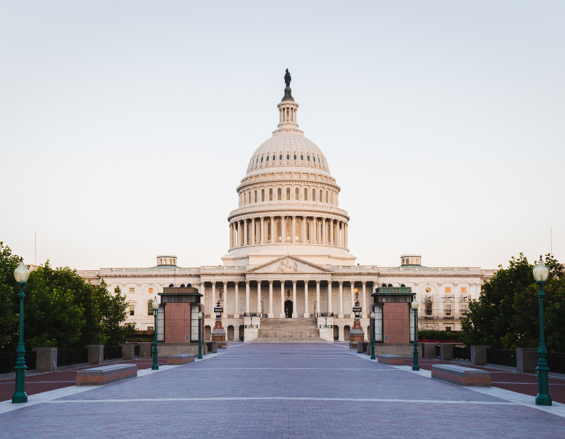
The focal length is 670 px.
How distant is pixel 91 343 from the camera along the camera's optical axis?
5009cm

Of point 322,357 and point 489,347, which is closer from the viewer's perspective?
point 489,347

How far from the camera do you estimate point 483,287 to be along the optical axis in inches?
2140

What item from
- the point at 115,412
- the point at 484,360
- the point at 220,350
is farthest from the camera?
the point at 220,350

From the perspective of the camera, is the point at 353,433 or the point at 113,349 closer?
the point at 353,433

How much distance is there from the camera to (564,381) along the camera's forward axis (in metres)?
30.2

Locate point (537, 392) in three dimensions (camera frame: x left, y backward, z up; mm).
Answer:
(-9544, -25266, -6484)

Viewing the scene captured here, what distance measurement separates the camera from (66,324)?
44344 mm

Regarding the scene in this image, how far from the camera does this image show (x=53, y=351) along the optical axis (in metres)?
34.6

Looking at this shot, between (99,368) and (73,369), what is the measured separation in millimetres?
10066

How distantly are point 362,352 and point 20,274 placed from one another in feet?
130

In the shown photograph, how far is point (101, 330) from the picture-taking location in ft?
176

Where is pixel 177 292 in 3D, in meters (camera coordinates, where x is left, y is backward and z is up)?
(8.49, -54.44, -5.91)

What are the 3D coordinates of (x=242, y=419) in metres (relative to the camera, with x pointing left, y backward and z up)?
(1.07, -17.81, -5.30)

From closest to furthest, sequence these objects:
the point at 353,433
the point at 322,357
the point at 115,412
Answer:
the point at 353,433
the point at 115,412
the point at 322,357

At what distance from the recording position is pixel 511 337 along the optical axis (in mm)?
46188

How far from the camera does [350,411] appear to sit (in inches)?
772

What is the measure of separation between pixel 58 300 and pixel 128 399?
2403cm

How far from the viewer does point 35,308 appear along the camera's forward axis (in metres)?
40.9

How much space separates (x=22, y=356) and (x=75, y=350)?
1578 centimetres

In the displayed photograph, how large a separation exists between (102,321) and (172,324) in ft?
34.0

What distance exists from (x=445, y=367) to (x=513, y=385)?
9.88 ft

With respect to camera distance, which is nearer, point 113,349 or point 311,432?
point 311,432
